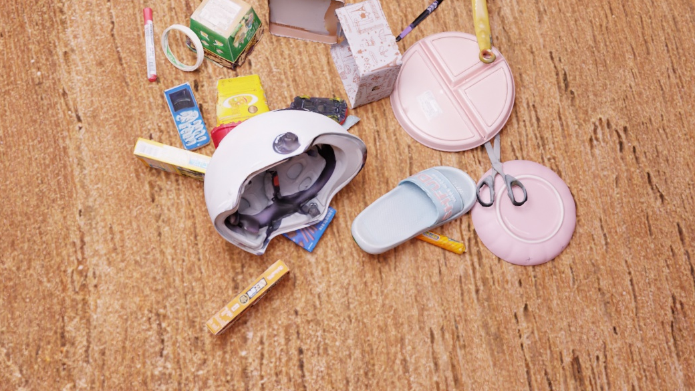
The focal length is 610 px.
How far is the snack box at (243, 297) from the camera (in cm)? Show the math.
Edge pixels: (209, 331), (285, 265)
Real span ≈ 16.5 cm
Span in the image = √((285 − 209)² + (331 − 265)²) = 101 px
Distance = focal length × real span ÷ span in the image = 610 × 16.5 ÷ 101 = 99.7 cm
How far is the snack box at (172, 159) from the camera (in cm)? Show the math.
Edge pixels: (134, 148), (206, 168)
Real span ≈ 12.8 cm
Span in the image = √((206 − 134)² + (168 − 148)²) = 75 px
Distance = focal length × real span ÷ span in the image = 610 × 12.8 ÷ 75 = 104.1 cm
